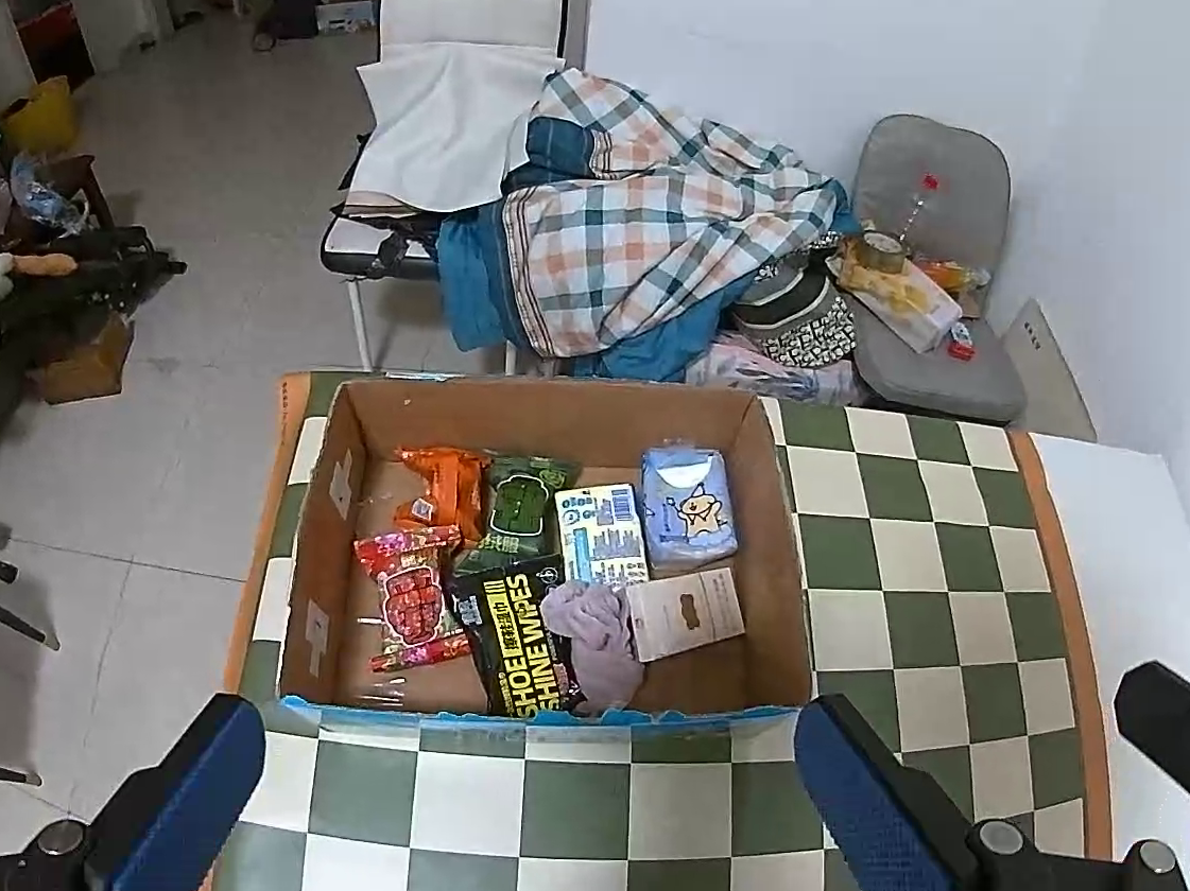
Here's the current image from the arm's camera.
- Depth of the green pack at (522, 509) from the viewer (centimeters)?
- 50.0 centimeters or so.
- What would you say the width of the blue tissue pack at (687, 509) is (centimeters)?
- I'd estimate 7.6 centimeters.
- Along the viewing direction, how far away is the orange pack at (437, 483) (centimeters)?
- Around 50.4 centimeters.
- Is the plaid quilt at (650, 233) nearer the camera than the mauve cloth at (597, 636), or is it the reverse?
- It's the mauve cloth.
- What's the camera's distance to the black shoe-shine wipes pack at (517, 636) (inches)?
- It's roughly 18.0 inches from the lens.
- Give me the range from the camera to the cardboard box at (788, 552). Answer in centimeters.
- About 42.5 centimeters.
